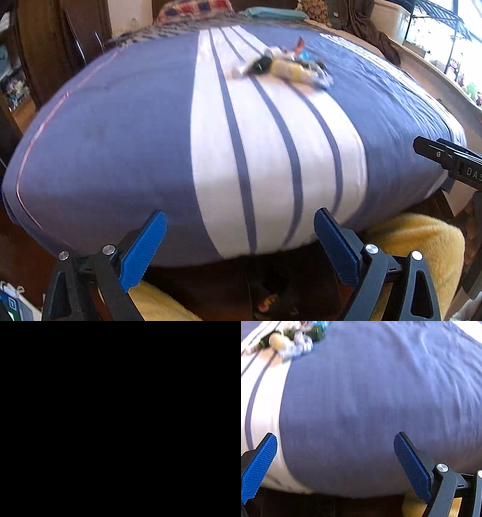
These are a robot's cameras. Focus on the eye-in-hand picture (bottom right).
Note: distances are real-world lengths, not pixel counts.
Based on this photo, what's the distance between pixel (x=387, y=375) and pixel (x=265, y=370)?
approx 195 mm
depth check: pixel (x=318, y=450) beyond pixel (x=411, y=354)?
No
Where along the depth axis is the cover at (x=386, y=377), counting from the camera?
I'd say 209 mm.
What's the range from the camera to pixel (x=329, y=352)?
246 mm.
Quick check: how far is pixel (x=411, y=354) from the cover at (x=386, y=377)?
Looks like 74 mm.
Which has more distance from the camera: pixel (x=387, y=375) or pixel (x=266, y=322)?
The more distant is pixel (x=266, y=322).
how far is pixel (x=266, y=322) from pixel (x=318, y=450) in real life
Roughly 495 mm in a straight line.
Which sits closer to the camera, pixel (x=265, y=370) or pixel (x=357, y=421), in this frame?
Pixel (x=357, y=421) is closer to the camera.
